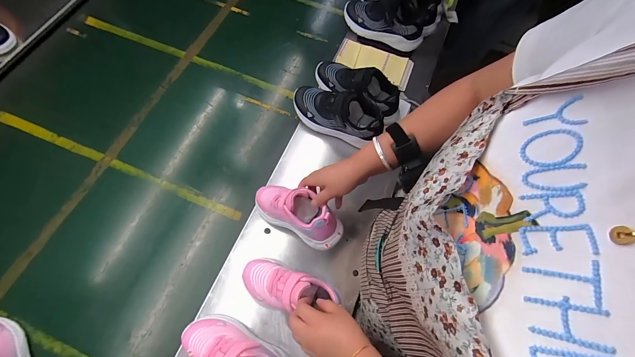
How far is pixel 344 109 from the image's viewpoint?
59.1cm

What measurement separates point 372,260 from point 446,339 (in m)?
0.206

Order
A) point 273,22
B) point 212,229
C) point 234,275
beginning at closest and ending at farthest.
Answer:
point 234,275, point 212,229, point 273,22

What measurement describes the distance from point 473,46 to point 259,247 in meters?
1.428

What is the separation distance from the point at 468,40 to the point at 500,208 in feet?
4.634

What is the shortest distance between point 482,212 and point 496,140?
0.057 meters

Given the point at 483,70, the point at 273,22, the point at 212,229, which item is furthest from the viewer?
the point at 273,22

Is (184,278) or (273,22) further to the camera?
(273,22)

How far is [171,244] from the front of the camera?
664 mm

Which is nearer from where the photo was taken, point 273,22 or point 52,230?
point 52,230

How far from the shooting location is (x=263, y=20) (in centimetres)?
83.5

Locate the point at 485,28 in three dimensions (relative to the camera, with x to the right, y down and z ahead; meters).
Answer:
(0.775, -0.694, 1.294)

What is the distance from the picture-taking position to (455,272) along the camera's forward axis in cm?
18.9

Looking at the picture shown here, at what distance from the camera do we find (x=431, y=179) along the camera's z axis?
9.25 inches

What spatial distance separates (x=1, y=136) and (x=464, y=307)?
109.4cm

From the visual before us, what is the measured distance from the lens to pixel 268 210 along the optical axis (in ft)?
1.806

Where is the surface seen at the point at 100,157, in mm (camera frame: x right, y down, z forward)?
(-514, -51, 665)

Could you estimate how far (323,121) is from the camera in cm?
63.6

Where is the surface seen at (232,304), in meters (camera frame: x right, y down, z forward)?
(-0.162, 0.239, 0.532)

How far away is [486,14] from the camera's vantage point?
46.68 inches

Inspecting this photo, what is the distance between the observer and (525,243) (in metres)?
0.179

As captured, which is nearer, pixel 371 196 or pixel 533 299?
pixel 533 299

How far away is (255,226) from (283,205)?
0.436ft
